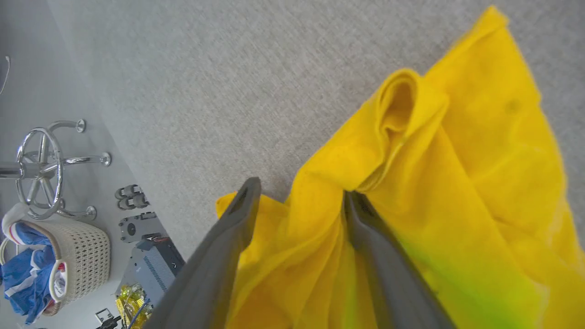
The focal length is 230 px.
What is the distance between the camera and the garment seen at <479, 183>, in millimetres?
Close to 87 mm.
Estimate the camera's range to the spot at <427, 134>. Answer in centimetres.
It's roughly 8.9 cm from the lens.
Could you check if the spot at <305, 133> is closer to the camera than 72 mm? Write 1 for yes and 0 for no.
0
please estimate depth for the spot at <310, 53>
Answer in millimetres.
It's about 113 mm away.
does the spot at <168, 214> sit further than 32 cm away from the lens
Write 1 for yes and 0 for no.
0
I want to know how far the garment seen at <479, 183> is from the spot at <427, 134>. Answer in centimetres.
Approximately 2.7 cm.
